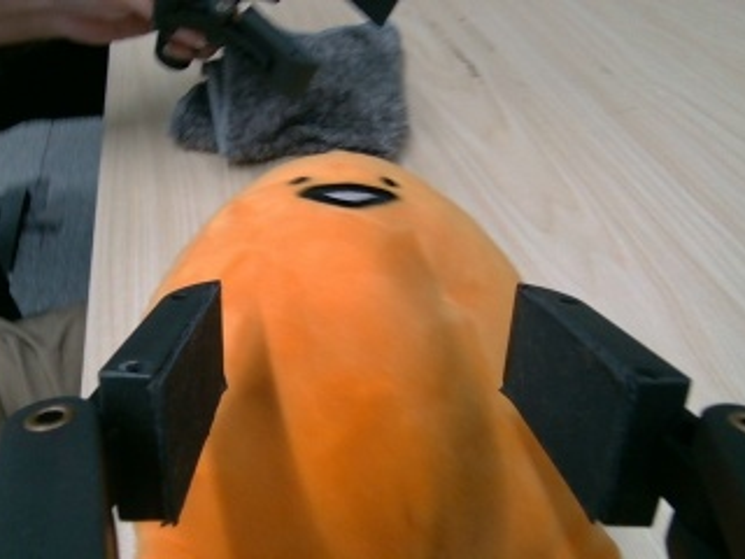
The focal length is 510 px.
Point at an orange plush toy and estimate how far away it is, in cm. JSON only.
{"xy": [373, 460], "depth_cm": 9.2}
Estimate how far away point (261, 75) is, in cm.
30.0
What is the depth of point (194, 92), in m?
0.337
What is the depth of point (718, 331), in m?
0.212
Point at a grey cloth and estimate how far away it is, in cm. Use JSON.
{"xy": [238, 122], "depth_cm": 30.3}
